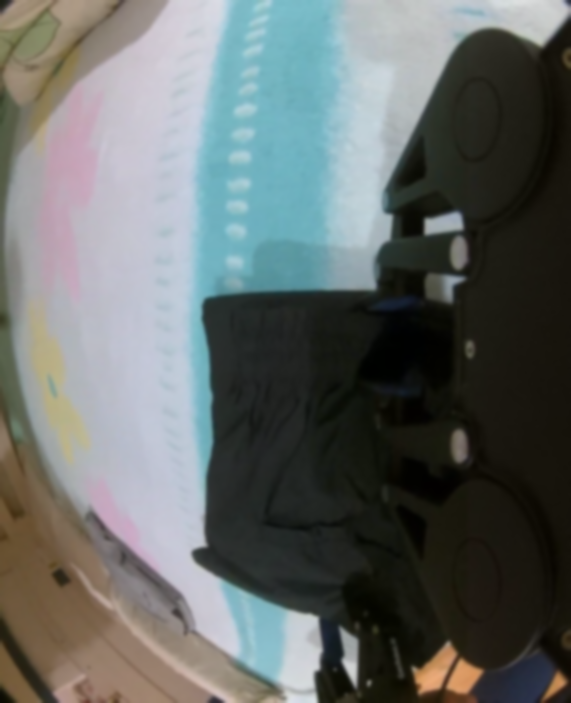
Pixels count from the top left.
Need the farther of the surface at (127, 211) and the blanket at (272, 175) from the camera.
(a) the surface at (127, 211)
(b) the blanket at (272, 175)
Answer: a
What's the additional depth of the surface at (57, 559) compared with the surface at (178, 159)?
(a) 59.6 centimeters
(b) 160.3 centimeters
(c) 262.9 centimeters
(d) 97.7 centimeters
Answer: a
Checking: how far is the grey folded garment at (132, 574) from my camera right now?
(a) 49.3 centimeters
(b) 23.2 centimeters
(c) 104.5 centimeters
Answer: a
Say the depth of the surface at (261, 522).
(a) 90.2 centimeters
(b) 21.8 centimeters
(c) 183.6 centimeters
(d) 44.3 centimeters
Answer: b
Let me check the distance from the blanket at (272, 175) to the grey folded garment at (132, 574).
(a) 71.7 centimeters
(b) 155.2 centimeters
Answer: a
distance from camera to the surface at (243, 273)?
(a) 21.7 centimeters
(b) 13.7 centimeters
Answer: a
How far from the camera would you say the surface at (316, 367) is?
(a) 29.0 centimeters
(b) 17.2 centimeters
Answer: b
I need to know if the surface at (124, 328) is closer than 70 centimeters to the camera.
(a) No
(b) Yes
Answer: b
